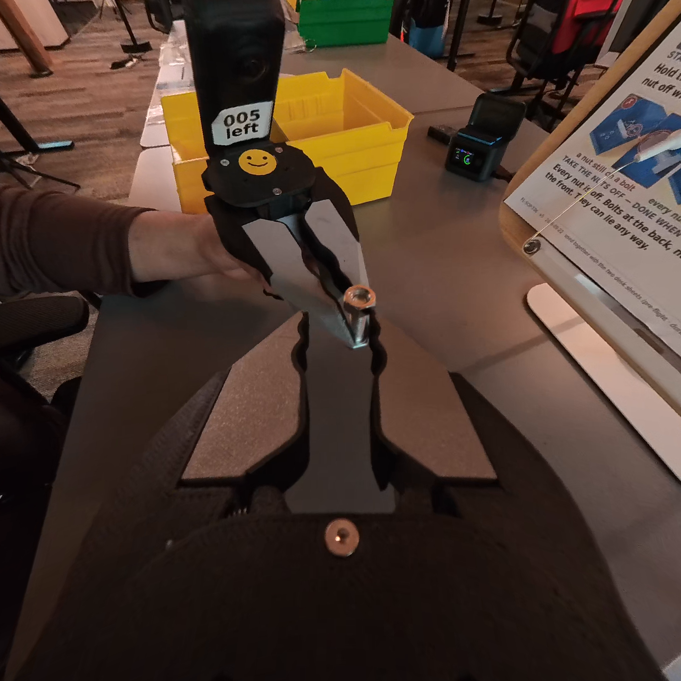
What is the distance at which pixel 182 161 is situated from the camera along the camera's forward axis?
0.290 m

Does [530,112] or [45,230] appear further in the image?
[530,112]

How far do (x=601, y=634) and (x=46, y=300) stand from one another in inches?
22.97

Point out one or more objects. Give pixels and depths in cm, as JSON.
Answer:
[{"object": "bolt", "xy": [359, 330], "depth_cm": 16.6}, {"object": "screen", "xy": [475, 154], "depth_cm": 42.9}, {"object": "nut", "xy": [359, 298], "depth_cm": 15.6}, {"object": "yellow bin", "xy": [353, 147], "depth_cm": 34.3}]

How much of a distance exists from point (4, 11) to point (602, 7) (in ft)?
17.399

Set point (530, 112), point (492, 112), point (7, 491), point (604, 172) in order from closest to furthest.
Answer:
point (604, 172), point (7, 491), point (492, 112), point (530, 112)

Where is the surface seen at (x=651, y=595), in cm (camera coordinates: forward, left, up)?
(17.8, -19.4, -15.9)

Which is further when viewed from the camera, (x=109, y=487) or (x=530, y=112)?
(x=530, y=112)

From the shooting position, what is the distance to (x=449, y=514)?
61 millimetres

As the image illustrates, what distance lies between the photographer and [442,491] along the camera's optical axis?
62 mm

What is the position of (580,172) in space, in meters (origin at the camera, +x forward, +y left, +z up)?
(0.214, -0.179, 0.125)

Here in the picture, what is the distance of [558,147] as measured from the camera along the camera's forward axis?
8.86 inches

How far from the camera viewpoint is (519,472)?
65 millimetres

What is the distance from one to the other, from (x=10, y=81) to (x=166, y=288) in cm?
527.3

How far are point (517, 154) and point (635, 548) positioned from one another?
57.1cm

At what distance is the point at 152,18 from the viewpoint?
293.1cm

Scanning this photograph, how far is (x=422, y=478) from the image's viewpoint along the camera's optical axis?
0.212 feet

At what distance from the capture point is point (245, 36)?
134 millimetres
